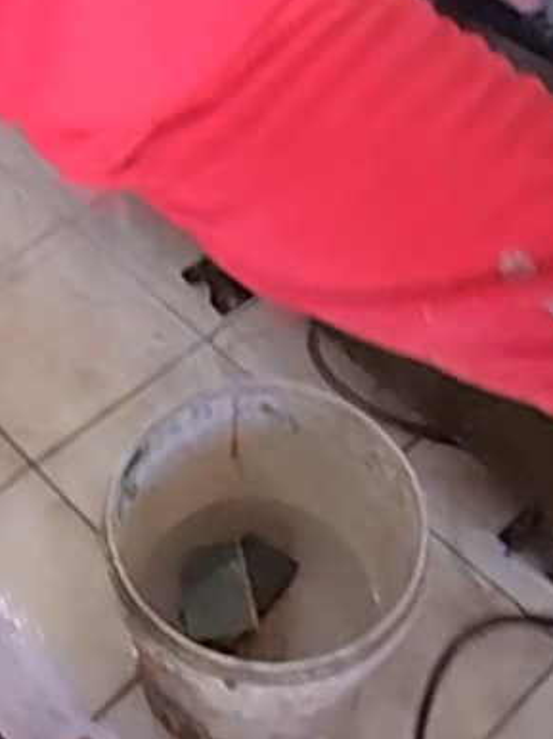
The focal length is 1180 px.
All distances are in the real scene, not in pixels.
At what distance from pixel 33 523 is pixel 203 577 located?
0.289 metres

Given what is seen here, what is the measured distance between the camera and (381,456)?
46.01 inches

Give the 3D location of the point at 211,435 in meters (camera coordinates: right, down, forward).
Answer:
(-0.071, 0.070, 1.256)

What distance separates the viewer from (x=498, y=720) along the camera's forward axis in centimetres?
131.7

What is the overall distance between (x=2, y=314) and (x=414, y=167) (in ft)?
4.300

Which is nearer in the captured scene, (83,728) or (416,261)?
(416,261)

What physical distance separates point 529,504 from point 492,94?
1110 millimetres

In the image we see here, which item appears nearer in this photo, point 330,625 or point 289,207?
point 289,207

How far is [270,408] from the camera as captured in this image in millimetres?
1199

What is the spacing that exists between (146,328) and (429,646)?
0.553m

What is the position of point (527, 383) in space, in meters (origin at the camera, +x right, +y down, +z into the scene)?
(0.072, 0.004, 0.350)

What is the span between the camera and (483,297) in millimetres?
341

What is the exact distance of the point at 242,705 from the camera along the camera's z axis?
42.57 inches

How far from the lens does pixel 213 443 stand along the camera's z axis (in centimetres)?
126.3

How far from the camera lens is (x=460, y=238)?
0.340 meters

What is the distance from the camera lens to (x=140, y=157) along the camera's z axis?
38.0 cm

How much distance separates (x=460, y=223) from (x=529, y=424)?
1.050 metres

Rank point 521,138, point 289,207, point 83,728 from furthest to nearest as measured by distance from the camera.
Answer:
point 83,728
point 289,207
point 521,138

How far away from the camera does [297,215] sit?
1.201ft

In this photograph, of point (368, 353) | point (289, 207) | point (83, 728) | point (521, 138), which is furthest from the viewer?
point (368, 353)

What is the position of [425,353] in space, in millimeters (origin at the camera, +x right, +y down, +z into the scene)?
(45, -5, 369)

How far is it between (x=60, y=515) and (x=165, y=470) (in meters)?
0.231

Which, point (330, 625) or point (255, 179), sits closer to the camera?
point (255, 179)
